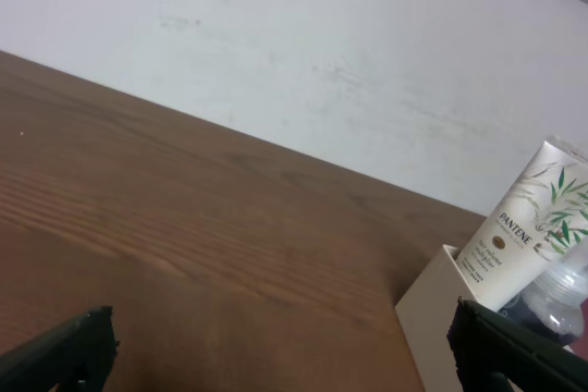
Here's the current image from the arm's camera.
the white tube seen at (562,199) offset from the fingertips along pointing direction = 15.2 cm
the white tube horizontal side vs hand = Right
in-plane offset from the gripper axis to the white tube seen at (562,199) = 20.4 cm to the right, 3.9 cm down
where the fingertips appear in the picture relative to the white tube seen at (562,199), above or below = Below
